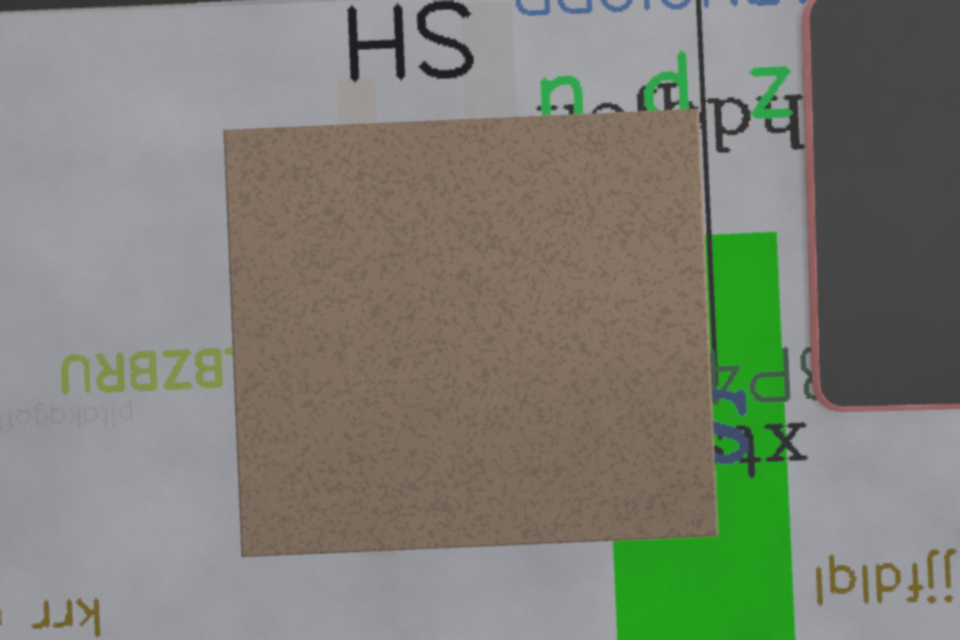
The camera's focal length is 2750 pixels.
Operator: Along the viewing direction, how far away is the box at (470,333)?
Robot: It's 953 millimeters away.
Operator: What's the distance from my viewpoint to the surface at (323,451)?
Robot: Approximately 952 millimeters.
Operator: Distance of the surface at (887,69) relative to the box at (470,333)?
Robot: They're about 184 millimeters apart.
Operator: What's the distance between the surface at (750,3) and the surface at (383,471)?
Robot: About 221 millimeters.
